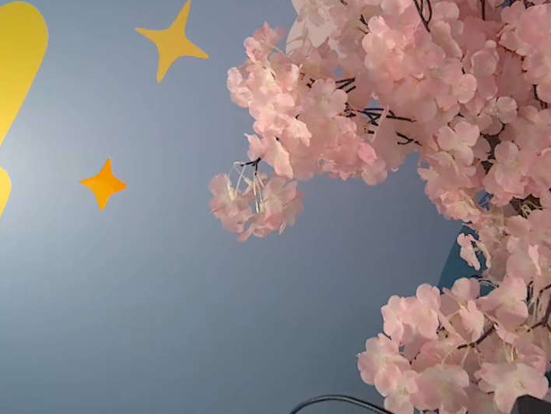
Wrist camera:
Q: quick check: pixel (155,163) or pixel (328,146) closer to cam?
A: Pixel (328,146)
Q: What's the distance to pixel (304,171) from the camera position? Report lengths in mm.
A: Roughly 494 millimetres
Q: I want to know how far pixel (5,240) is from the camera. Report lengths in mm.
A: Roughly 768 millimetres
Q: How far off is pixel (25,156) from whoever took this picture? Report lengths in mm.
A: Roughly 753 millimetres
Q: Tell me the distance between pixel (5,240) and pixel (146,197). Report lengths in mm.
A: Roughly 194 millimetres
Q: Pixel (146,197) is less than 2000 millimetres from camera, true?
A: Yes
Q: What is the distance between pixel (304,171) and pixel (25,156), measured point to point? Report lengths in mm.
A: Roughly 450 millimetres
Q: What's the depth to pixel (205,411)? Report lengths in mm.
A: Roughly 830 millimetres
